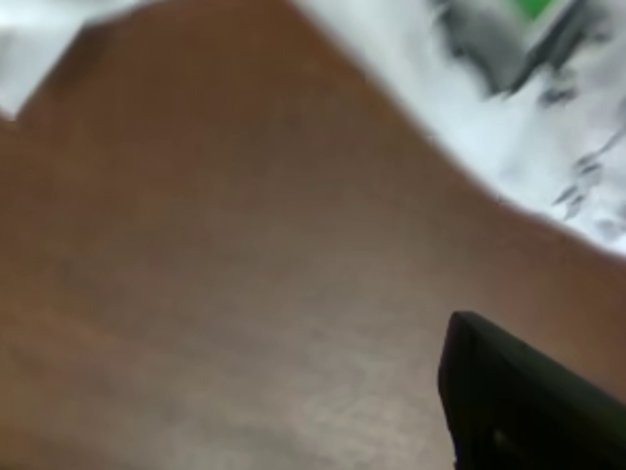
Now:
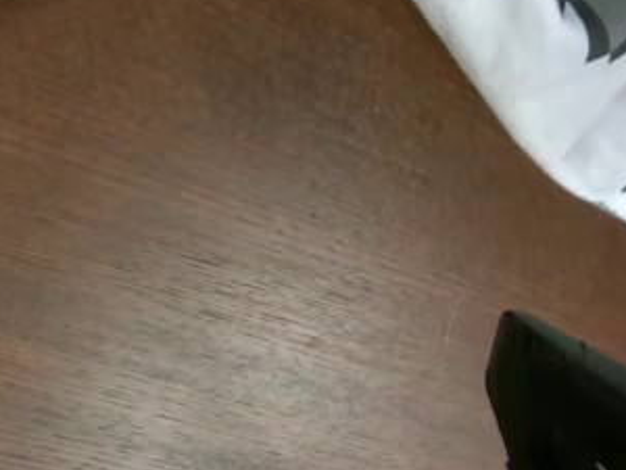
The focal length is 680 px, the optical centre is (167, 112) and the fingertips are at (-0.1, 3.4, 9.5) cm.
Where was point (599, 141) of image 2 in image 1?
[532, 163]
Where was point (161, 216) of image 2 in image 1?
[192, 226]
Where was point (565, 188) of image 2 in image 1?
[509, 200]
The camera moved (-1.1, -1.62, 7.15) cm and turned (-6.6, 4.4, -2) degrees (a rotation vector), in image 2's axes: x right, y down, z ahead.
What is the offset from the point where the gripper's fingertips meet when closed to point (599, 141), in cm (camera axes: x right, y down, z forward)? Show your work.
In image 1: (532, 163)
Lens distortion: small
Corrected for the turn = (532, 163) rotated by (6.6, -4.4, 2) degrees = (466, 95)
Parallax in x = 466 - 599 = -133 px
Pixels from centre = 466 - 167 = 299 px
Depth = (focal length × move right - pixels from centre × move ahead) / parallax = (680 × (-1.1) - 299 × 7.15) / (-133) = (-748 - 2137.85) / (-133) = -2885.85 / (-133) = 21.7 cm
Right of the camera ≈ 14.0 cm
Down from the camera ≈ 0.9 cm
Offset = (right, down, depth) - fingertips = (14.0, 0.9, 21.7) - (-0.1, 3.4, 9.5) = (14.1, -2.5, 12.2) cm
If I closed now, would that point be between the fingertips? no
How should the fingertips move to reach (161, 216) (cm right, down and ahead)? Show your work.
In image 1: (192, 226)
Lens distortion: small
Corrected for the turn = (192, 226) rotated by (6.6, -4.4, 2) degrees = (137, 147)
Parallax in y = 147 - 216 = -69 px
Pixels from centre = 147 - 112 = 35 px
Depth = (focal length × move down - pixels from centre × move ahead) / parallax = (680 × (-1.62) - 35 × 7.15) / (-69) = (-1101.6 - 250.25) / (-69) = -1351.85 / (-69) = 19.6 cm
Right of the camera = (x - centre x) × depth / focal length = (161 - 167) × 19.6 / 680 = -0.2 cm
Down from the camera = (y - centre y) × depth / focal length = (216 - 112) × 19.6 / 680 = 3.0 cm
Offset = (right, down, depth) - fingertips = (-0.2, 3.0, 19.6) - (-0.1, 3.4, 9.5) = (-0.1, -0.4, 10.1) cm
If I closed now, would that point be between the fingertips? no
